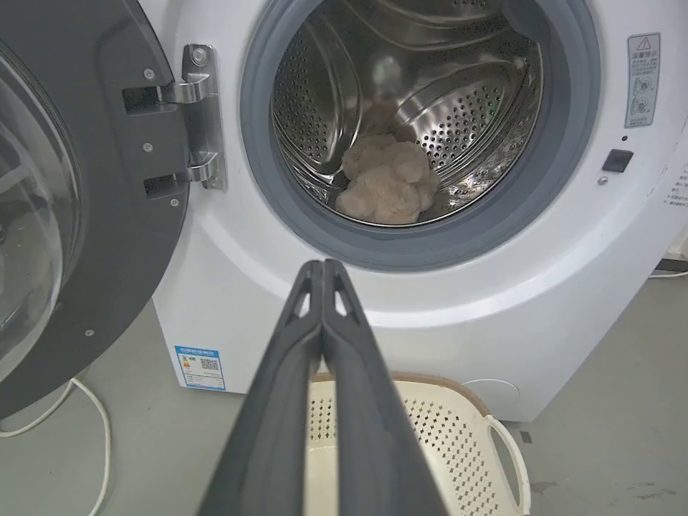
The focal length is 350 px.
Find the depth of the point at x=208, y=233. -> 0.396 m
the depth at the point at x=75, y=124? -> 0.238 m
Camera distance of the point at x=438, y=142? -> 0.722 m
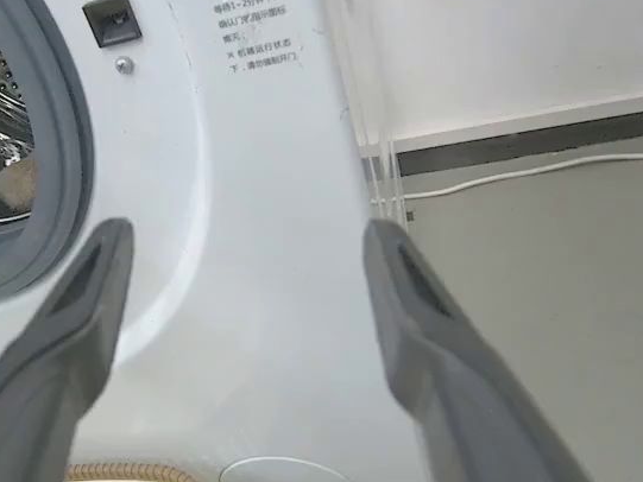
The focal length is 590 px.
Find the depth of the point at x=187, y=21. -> 0.232 m
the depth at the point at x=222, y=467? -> 0.466 m
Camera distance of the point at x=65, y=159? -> 0.302 m
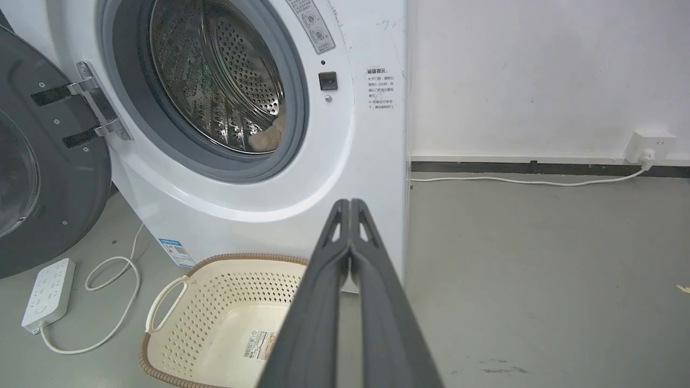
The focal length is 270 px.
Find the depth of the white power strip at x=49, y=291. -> 0.703 m
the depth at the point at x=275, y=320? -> 0.584 m
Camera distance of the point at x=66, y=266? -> 0.772 m
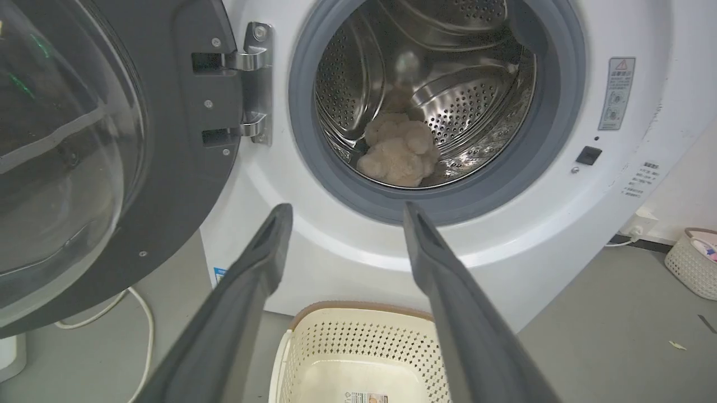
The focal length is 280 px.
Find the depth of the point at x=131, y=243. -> 0.293 m
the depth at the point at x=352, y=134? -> 0.736 m
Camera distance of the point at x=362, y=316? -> 0.487 m
